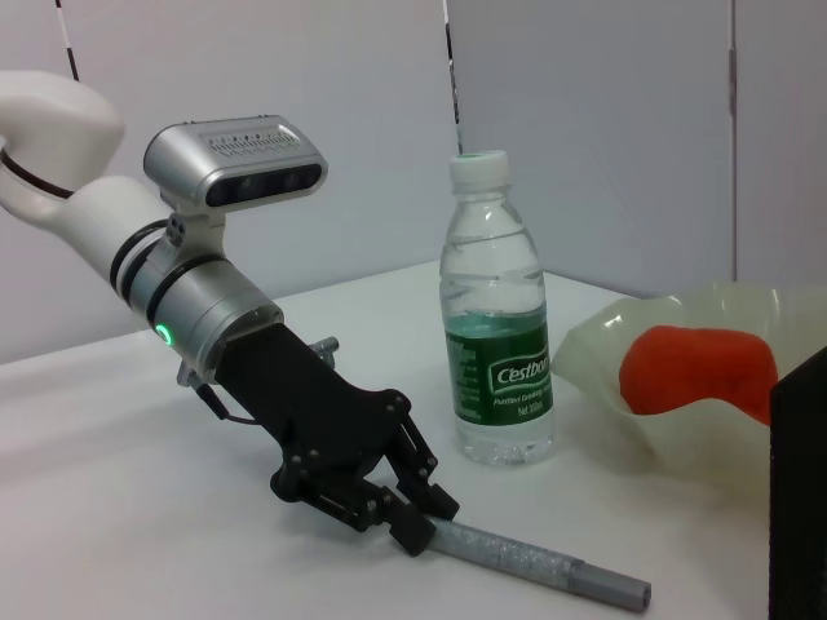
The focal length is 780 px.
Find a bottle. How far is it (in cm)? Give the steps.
Position in the image: (492, 287)
Opposite edges: (482, 153), (505, 464)
Apparent size = √((505 - 482)² + (464 - 153)²) = 312 px
Real size ≈ 17.5 cm
Depth = focal length × real size / apparent size = 780 × 17.5 / 312 = 43.8 cm
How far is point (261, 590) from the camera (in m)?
0.370
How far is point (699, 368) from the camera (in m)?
0.423
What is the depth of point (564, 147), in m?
0.779
